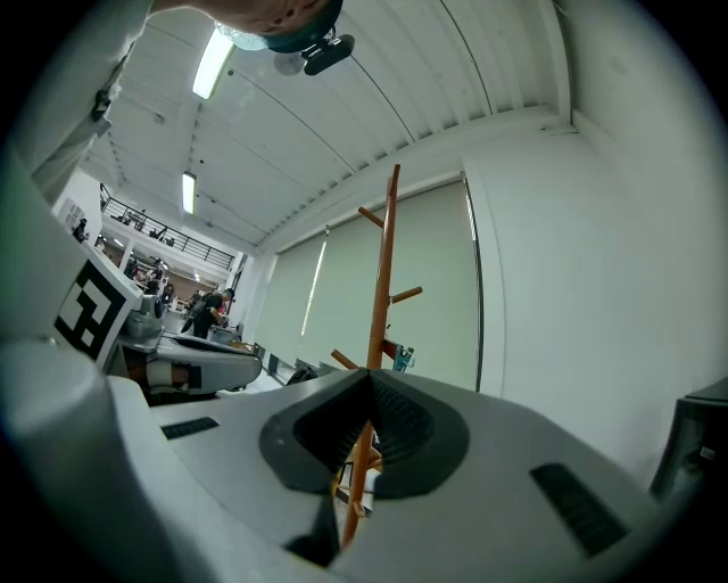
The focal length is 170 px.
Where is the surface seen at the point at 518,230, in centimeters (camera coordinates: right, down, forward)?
(77.9, -29.5, 69.3)

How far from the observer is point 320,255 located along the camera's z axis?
2.272 metres

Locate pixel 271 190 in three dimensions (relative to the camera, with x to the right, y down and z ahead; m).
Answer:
(-1.419, -1.439, 2.159)

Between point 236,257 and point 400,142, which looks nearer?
point 400,142

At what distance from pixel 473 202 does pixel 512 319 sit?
0.719 meters

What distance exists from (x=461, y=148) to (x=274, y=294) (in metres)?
3.355

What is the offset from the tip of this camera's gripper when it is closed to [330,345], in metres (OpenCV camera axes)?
(-0.348, 0.508, 1.493)

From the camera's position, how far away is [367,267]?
1608mm

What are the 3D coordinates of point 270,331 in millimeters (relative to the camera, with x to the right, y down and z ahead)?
(-1621, 739, 2610)

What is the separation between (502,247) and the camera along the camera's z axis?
28.77 inches

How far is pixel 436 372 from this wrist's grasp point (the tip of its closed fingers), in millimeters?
1042

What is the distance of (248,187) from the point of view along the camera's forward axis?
2.087 meters

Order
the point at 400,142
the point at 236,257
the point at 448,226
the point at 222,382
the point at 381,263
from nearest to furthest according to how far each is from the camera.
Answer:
1. the point at 222,382
2. the point at 381,263
3. the point at 448,226
4. the point at 400,142
5. the point at 236,257

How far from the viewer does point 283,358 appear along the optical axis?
6.836 ft

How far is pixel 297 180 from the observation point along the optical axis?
1.952 meters

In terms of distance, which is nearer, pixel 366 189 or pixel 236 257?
pixel 366 189

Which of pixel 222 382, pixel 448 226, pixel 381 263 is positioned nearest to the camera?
pixel 222 382

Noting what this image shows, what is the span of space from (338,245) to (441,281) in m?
1.377

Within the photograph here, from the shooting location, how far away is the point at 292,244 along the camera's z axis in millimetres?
3000

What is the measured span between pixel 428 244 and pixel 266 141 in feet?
6.638

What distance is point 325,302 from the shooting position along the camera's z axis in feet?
6.094

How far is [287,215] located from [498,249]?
307.9cm

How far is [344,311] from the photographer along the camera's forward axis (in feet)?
5.329

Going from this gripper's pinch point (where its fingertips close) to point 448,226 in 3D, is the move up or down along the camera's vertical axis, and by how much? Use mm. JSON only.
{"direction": "up", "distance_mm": 521}

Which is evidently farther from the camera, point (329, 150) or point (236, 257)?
point (236, 257)

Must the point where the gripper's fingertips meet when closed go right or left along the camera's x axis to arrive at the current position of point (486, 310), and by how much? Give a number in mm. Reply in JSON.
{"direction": "right", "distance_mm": 563}

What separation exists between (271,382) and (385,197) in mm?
2880
